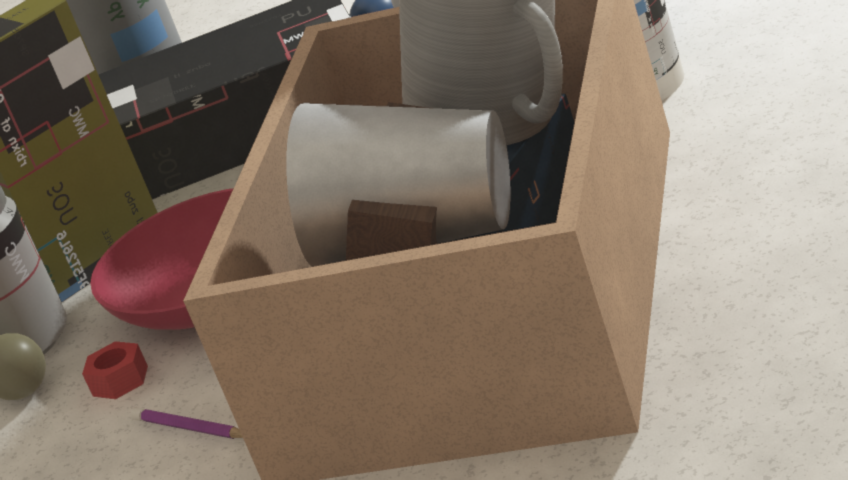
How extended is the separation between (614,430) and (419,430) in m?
0.10

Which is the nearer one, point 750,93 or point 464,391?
point 464,391

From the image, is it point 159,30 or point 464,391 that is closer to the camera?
point 464,391

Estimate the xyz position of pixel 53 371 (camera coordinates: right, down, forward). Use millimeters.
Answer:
(-225, 80, 1226)

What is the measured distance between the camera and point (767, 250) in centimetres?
110.0

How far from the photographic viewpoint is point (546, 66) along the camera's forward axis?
3.490 feet

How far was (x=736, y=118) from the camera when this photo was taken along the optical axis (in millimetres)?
1235

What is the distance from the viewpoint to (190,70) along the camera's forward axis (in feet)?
4.59

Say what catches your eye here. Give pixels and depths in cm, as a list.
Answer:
- nut (115, 370): 116.9 cm
- pencil (185, 423): 111.9 cm

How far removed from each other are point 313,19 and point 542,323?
1.636ft

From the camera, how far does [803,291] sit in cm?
105.7

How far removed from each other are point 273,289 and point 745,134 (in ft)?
1.19

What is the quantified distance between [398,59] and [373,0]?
0.23 metres

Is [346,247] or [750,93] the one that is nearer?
[346,247]

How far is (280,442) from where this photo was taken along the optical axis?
1.04m

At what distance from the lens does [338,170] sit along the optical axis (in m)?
1.03

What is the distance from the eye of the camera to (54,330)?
1246 millimetres

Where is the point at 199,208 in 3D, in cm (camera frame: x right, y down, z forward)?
(-14.3, -2.0, 128.8)
